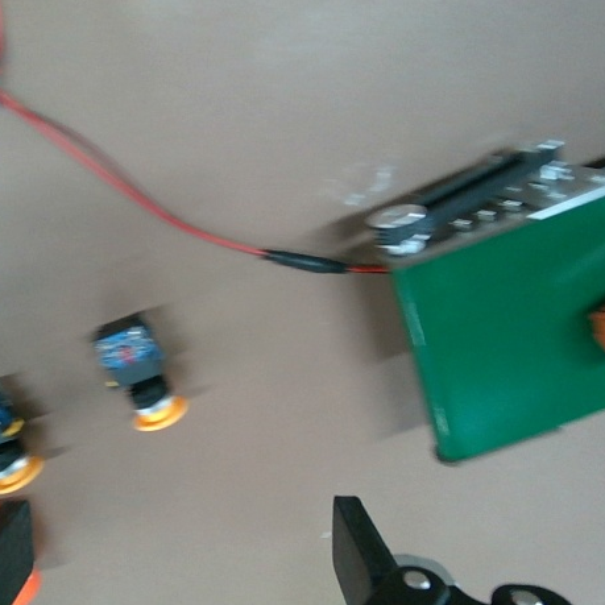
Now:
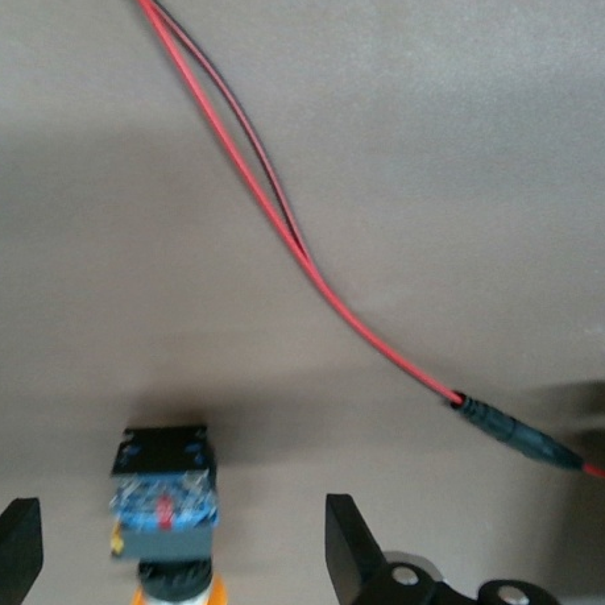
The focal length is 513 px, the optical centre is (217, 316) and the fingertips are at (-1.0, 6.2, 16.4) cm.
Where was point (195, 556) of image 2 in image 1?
[153, 375]
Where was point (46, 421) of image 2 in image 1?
[59, 334]
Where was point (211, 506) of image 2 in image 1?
[152, 346]
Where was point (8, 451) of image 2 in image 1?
[46, 358]
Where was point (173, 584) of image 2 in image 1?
[147, 394]
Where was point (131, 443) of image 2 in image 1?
[102, 329]
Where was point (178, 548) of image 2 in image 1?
[142, 373]
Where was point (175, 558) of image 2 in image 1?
[142, 378]
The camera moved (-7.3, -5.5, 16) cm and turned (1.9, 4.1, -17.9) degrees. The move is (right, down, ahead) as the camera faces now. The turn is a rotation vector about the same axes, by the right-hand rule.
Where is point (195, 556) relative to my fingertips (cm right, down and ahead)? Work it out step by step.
Match in image 1: (153, 375)
Lens distortion: small
Without the rotation = (153, 375) rotated by (-1.9, -4.1, 17.9) degrees = (98, 364)
Shift in y = 364 - 556 = -192 px
Pixels from centre = 364 - 316 = 48 px
Depth = (focal length · move down - pixels from centre · move ahead) / shift = (513 · (-5.5) - 48 · 16) / (-192) = (-2821.5 - 768) / (-192) = -3589.5 / (-192) = 18.7 cm
Right of the camera = (x - centre x) · depth / focal length = (195 - 217) · 18.7 / 513 = -0.8 cm
Down from the camera = (y - centre y) · depth / focal length = (556 - 316) · 18.7 / 513 = 8.7 cm
Offset = (right, down, depth) - fingertips = (-0.8, 8.7, 18.7) - (-1.0, 6.2, 16.4) = (0.2, 2.5, 2.3) cm
Would the fingertips close on that exact spot? no
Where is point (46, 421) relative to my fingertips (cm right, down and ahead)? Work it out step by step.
Match in image 1: (59, 334)
Lens distortion: small
Without the rotation = (59, 334) rotated by (-1.9, -4.1, 17.9) degrees = (18, 295)
Shift in y = 295 - 421 = -126 px
Pixels from centre = 295 - 316 = -21 px
Depth = (focal length · move down - pixels from centre · move ahead) / shift = (513 · (-5.5) - (-21) · 16) / (-126) = (-2821.5 - (-336)) / (-126) = -2485.5 / (-126) = 19.7 cm
Right of the camera = (x - centre x) · depth / focal length = (46 - 217) · 19.7 / 513 = -6.6 cm
Down from the camera = (y - centre y) · depth / focal length = (421 - 316) · 19.7 / 513 = 4.0 cm
Offset = (right, down, depth) - fingertips = (-6.6, 4.0, 19.7) - (-1.0, 6.2, 16.4) = (-5.6, -2.2, 3.3) cm
Would the fingertips close on that exact spot? no
